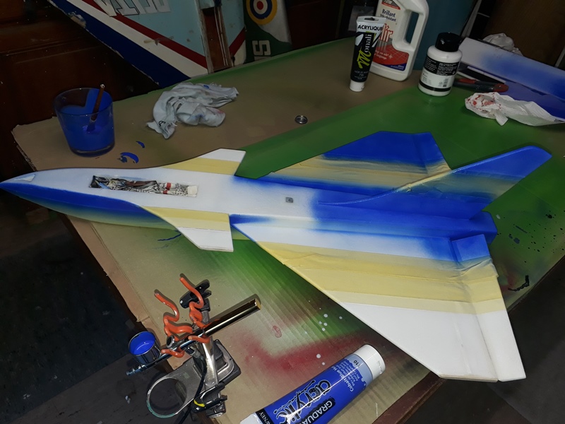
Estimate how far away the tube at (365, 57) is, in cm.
92.1
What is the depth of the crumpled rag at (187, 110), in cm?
80.4
